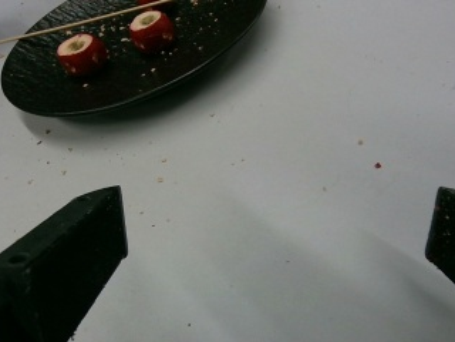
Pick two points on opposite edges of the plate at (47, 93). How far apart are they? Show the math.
Actual span ~ 17.4 cm
Opposite edges: (3, 91), (251, 28)
Span in pixels = sqrt((251 - 3)**2 + (91 - 28)**2) = 256 px
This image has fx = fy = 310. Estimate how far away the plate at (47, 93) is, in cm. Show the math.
Depth = focal length * actual span / span in pixels = 310 * 17.4 / 256 = 21.1 cm
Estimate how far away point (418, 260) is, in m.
0.11
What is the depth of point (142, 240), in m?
0.14
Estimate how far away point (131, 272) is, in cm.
13.5
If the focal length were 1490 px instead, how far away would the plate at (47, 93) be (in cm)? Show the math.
Depth = focal length * actual span / span in pixels = 1490 * 17.4 / 256 = 101.3 cm
